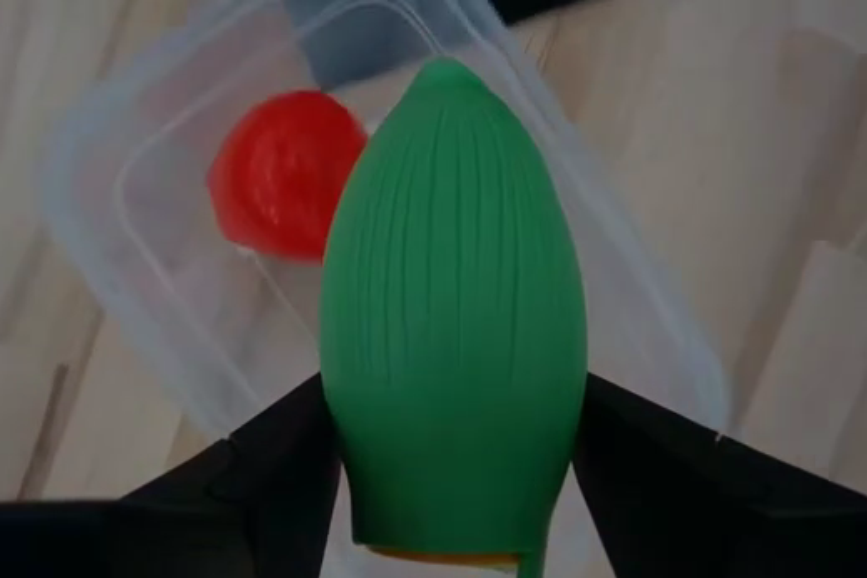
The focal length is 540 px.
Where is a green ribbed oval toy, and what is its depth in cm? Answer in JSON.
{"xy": [455, 316], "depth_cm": 7.8}
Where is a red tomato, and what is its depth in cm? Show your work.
Position in the image: (294, 142)
Edge pixels: (253, 247), (312, 91)
Size in the image = √((312 - 253)² + (247 - 91)²) = 167 px
Physical size ≈ 5.1 cm
Depth = focal length × physical size / size in the image = 540 × 5.1 / 167 = 16.5 cm
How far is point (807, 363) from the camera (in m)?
0.236
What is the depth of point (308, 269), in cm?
21.7
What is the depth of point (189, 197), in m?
0.212
